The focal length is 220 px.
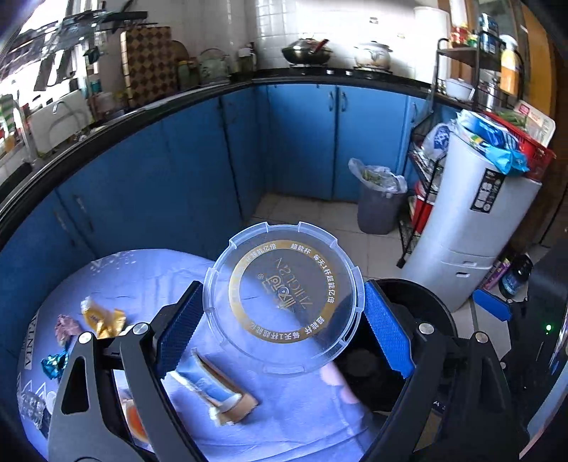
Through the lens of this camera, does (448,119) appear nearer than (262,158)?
Yes

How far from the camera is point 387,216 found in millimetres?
1068

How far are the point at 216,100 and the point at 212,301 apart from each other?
2.940 feet

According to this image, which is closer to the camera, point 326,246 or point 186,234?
point 326,246

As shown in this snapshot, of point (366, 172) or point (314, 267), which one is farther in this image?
point (366, 172)

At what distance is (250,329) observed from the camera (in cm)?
10.3

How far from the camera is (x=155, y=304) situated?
242 millimetres

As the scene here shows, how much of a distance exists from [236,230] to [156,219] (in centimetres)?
58.6

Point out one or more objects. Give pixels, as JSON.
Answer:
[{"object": "clear round lid", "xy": [284, 299]}]

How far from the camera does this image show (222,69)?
3.467 feet

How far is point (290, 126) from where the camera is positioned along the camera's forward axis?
1132mm

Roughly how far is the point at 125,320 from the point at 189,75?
4.862ft

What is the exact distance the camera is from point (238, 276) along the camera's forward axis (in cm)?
12.0

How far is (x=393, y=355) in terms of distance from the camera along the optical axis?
0.226 feet

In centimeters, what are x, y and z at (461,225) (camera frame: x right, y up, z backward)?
(53.2, 0.9, -49.4)

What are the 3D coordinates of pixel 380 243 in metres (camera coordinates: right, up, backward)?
(0.532, -0.084, -1.114)

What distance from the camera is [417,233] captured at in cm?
86.3

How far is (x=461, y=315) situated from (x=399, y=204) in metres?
0.661
